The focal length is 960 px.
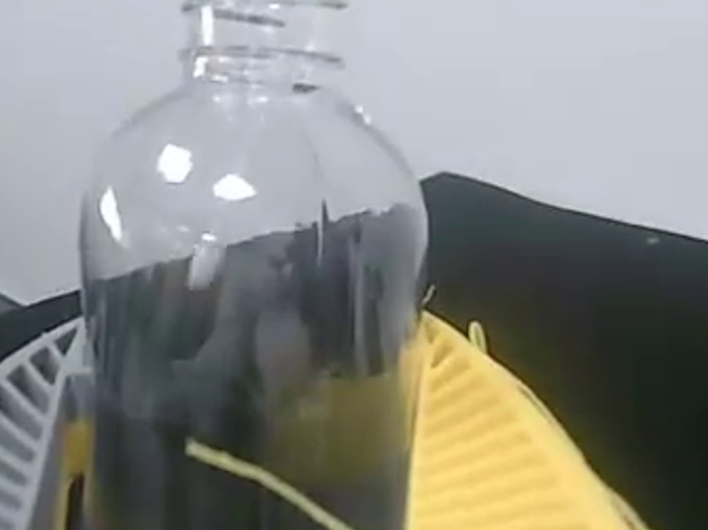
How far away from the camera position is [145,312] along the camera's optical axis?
0.364ft

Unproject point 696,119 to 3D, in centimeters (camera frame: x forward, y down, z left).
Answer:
(73.7, -10.8, -24.9)

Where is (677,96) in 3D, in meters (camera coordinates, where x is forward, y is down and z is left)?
(0.743, -0.126, -0.238)

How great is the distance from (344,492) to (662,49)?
27.19 inches

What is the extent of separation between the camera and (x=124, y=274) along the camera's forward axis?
112 mm

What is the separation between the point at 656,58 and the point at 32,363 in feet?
2.307

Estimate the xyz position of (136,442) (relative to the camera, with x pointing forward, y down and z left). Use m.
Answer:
(0.113, 0.021, 0.025)

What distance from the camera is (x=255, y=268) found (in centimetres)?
11.0

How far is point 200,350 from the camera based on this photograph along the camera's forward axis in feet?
0.361

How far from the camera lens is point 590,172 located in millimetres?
807

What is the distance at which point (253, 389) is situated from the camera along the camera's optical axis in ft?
0.365

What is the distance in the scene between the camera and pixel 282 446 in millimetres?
112

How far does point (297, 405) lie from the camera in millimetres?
113

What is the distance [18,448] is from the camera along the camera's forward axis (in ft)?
0.334
